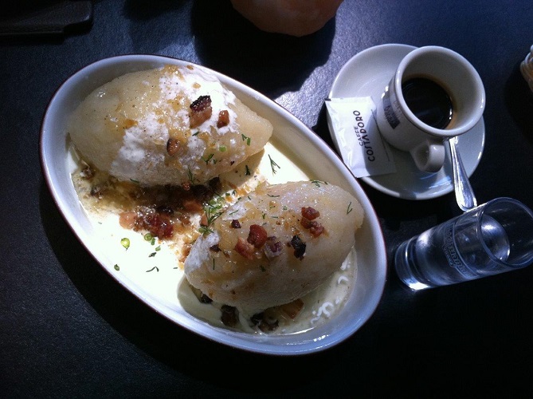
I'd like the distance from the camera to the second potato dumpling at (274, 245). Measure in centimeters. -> 38.3 cm.
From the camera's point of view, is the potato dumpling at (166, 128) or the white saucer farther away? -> The white saucer.
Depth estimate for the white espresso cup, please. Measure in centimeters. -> 45.4 cm.
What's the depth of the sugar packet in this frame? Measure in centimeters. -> 45.7 cm.
